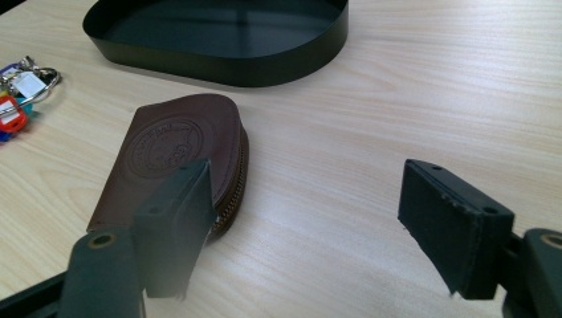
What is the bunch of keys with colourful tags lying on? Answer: The keys are lying on a light wood-look tabletop.
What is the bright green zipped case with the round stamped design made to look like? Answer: It's dark brown, not green, and looks like leather.
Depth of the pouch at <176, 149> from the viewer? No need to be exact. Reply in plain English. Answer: From the viewpoint of this photo, the pouch at <176, 149> is 18 centimeters away.
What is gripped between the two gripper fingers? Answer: Nothing, the gap between them is empty.
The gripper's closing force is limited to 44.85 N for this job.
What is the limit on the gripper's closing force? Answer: The closing force is limited to 44.85 N.
